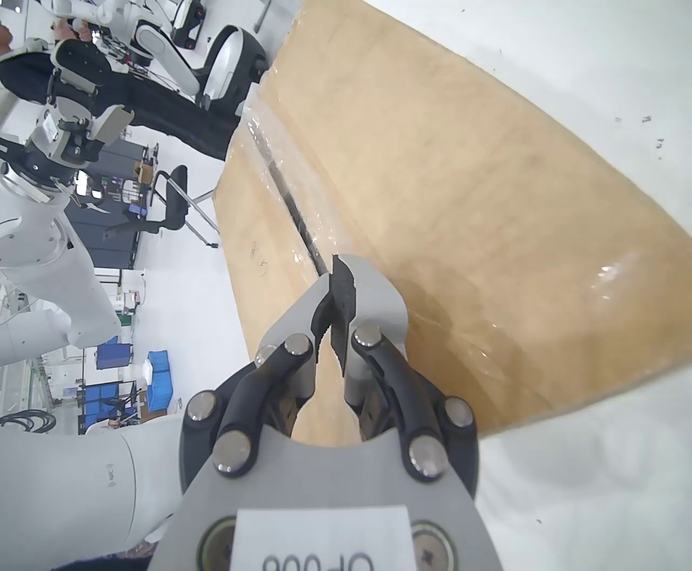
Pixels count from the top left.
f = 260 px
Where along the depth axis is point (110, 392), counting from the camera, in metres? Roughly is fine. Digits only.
4.23
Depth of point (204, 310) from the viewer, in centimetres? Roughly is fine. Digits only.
238
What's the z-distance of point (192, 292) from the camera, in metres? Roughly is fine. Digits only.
2.66
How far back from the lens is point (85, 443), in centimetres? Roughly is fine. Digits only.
43
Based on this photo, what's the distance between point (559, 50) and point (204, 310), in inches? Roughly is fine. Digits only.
104
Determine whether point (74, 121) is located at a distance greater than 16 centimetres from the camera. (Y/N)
Y
